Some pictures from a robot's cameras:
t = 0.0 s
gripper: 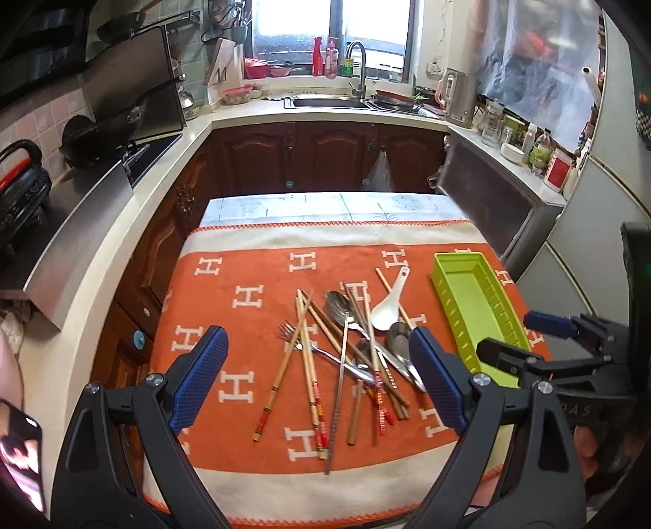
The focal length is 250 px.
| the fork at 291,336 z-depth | 34.2cm. |
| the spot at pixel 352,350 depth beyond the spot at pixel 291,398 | 4.7cm. |
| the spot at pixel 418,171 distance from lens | 114.6cm. |
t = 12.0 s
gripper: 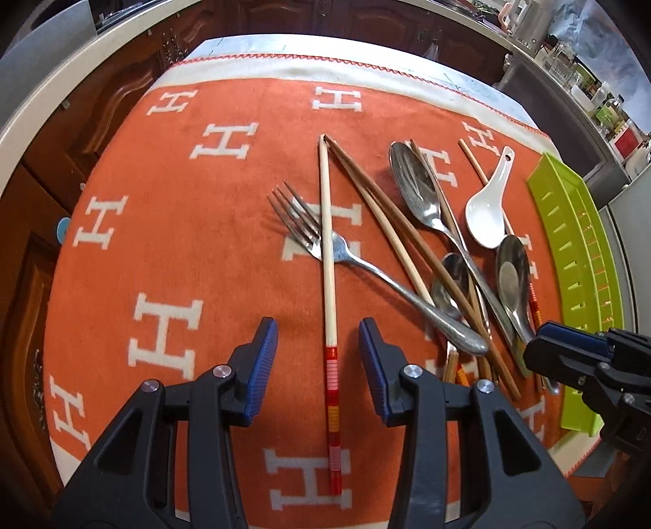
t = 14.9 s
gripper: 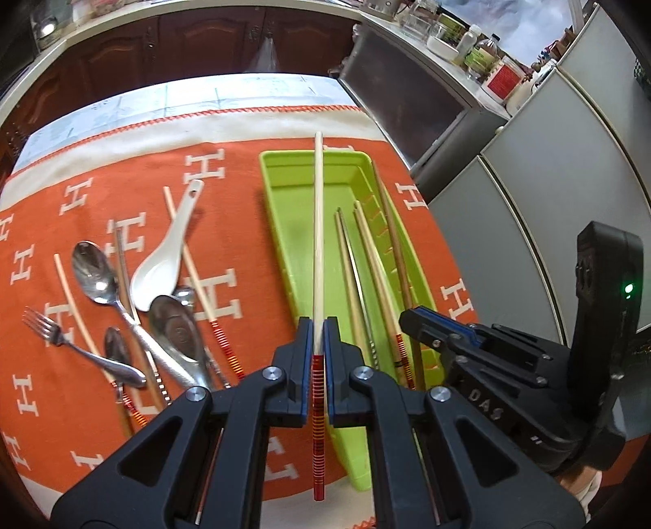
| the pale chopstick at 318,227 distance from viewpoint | 14.5cm. |
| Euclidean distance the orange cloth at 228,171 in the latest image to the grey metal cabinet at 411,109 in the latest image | 63.4cm. |
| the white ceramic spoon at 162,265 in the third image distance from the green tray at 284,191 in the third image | 14.5cm. |
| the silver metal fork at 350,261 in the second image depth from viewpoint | 14.4cm. |
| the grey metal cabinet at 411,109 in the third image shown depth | 62.5cm. |
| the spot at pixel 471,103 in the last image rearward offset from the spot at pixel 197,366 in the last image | 27.4cm. |
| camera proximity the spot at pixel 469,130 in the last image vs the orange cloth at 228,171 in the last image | The orange cloth at 228,171 in the last image. |
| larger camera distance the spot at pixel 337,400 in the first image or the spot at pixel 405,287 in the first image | The spot at pixel 405,287 in the first image. |
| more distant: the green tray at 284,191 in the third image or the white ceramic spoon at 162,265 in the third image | The green tray. |
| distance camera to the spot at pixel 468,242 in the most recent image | 57.8cm. |
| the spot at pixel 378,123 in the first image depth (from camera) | 96.1cm. |
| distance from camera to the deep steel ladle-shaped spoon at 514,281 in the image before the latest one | 14.8cm. |
